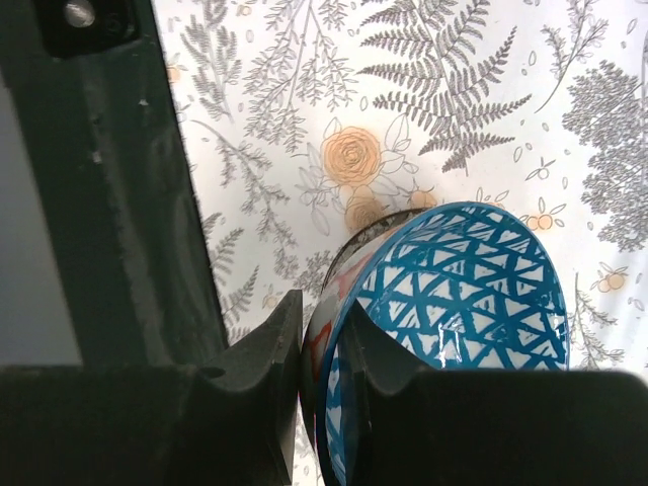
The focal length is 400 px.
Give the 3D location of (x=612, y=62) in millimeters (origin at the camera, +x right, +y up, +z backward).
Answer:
(179, 115, -244)

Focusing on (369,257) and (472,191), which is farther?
(472,191)

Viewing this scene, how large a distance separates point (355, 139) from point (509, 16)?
12.2cm

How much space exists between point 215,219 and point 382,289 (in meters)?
0.16

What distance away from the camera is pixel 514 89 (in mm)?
252

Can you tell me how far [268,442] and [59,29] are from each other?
0.34 meters

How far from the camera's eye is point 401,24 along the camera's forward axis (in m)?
0.26

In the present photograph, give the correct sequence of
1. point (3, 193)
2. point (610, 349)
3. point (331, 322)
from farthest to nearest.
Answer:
point (3, 193) > point (610, 349) > point (331, 322)

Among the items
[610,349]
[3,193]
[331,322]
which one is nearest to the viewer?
[331,322]

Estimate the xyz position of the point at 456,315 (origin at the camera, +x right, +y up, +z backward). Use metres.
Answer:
(0.060, -0.031, -0.180)

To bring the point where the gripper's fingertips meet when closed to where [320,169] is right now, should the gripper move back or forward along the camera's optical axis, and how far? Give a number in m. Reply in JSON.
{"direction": "forward", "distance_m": 0.123}

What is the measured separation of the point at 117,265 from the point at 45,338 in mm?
90

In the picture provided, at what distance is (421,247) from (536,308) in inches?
2.30

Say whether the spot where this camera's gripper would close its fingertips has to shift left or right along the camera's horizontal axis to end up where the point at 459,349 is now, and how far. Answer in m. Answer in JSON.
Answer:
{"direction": "right", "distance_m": 0.063}

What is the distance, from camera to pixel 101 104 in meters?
0.28

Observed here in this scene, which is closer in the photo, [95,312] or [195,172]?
[195,172]

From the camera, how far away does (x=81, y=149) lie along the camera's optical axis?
290 mm

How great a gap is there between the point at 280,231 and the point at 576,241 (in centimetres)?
19.8

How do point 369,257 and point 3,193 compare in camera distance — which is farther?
point 3,193

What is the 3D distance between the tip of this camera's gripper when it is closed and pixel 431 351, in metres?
0.07

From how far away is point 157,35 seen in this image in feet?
0.90

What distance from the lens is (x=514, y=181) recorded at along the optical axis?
25.9 cm

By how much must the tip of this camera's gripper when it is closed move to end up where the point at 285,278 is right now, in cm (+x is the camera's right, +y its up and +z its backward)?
(-2.7, -0.3, -13.5)

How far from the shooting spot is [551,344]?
16.8 cm

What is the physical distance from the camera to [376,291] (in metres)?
0.16

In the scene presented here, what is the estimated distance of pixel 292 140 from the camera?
27.2 cm

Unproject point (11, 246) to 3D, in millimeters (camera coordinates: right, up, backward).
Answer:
(-244, 1, -306)
